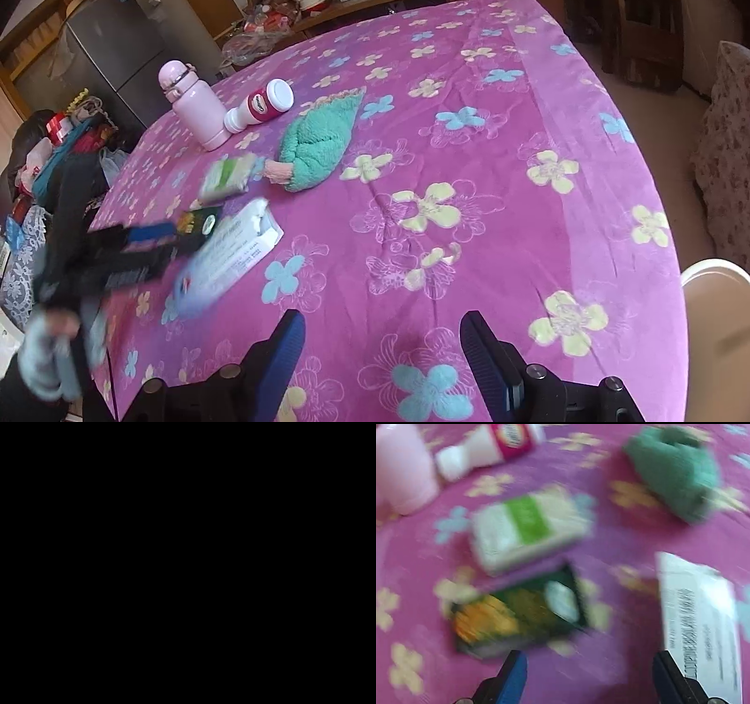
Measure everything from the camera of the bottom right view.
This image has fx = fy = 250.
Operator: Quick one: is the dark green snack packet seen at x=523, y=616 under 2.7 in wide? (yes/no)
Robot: Yes
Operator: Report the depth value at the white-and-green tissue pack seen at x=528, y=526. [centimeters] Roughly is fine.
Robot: Roughly 17 cm from the viewpoint.
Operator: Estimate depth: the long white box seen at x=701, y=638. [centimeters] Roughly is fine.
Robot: Somewhere near 12 cm.
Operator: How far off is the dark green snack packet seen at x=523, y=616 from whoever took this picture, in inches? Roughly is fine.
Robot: It's roughly 6 in from the lens.
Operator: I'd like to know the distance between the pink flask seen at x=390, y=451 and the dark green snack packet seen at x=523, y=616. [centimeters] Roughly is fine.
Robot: About 20 cm.
